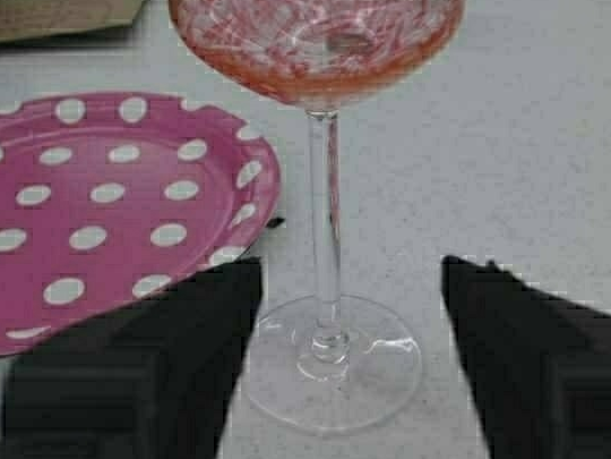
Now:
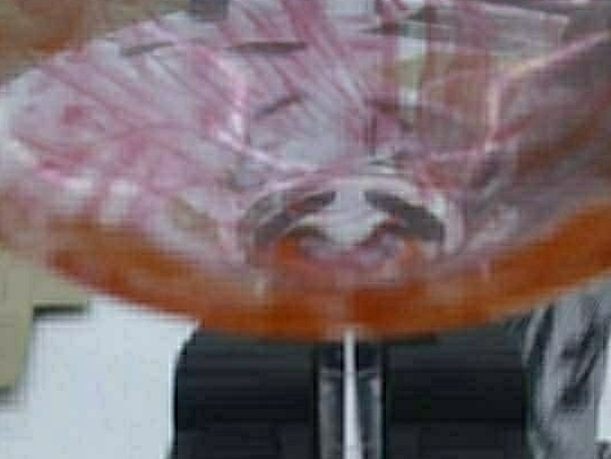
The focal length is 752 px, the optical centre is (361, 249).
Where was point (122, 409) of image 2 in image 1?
hidden
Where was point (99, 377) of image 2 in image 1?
hidden
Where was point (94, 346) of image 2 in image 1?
hidden
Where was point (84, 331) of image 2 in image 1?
hidden
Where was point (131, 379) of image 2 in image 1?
hidden
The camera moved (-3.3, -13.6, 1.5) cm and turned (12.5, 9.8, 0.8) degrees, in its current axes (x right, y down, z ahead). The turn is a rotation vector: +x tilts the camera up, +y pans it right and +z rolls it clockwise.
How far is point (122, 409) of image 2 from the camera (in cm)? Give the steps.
In image 1: hidden, so can't triangulate
Estimated depth ~ 50.4 cm
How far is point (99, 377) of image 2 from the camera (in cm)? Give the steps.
In image 1: hidden, so can't triangulate
Estimated depth ~ 53.3 cm
